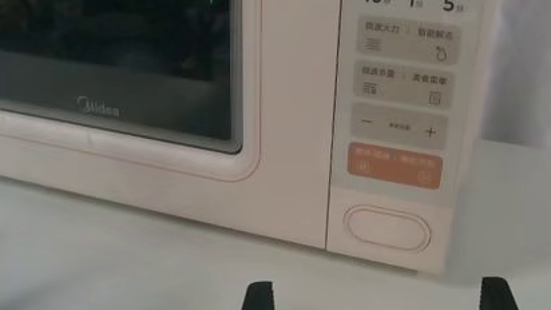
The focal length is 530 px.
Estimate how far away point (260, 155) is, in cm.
35.0
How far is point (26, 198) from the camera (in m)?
0.41
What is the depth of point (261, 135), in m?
0.34
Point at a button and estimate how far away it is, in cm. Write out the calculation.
Location: (375, 225)
Endpoints: (344, 219), (429, 236)
Apparent span = √((429 − 344)² + (236 − 219)²) = 87 px
True span ≈ 5.7 cm
Distance from the camera = focal length × true span ÷ apparent span = 530 × 5.7 ÷ 87 = 34.7 cm
